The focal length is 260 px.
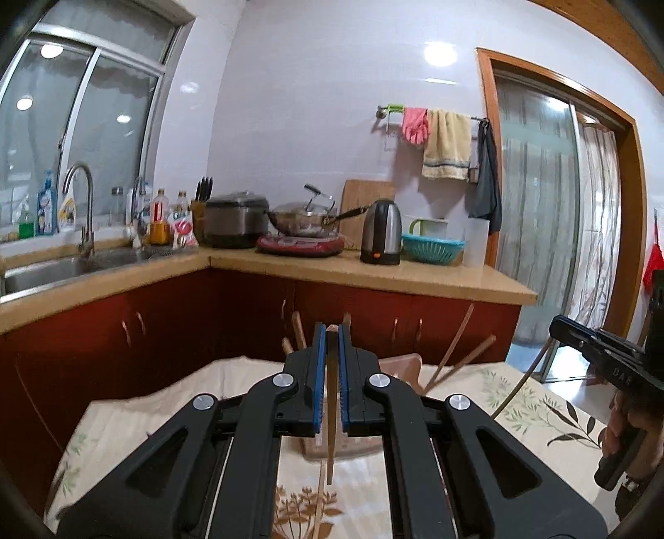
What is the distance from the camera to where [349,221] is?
47.79 inches

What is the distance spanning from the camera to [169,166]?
45.64 inches

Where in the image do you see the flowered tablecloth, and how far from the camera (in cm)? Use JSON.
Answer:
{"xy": [519, 398], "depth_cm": 41.1}

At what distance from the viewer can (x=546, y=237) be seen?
121.3 centimetres

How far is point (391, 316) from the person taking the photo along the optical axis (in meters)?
0.733

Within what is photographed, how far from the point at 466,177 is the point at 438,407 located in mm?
1240

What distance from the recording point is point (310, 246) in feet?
2.987

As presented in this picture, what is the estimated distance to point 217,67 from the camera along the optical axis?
125.4 centimetres

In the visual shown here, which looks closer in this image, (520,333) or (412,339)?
(412,339)

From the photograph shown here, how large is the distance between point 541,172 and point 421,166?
2.992 feet

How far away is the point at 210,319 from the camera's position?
904 mm

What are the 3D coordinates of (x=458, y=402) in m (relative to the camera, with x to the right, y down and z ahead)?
(0.036, 0.039, 0.060)

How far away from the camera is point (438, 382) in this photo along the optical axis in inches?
18.98

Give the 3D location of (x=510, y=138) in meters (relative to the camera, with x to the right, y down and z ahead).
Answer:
(1.122, -0.822, 1.175)

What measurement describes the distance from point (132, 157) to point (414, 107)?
1579mm

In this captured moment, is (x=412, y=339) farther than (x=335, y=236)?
No

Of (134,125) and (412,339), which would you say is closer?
(412,339)

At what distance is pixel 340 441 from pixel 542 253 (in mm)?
1663
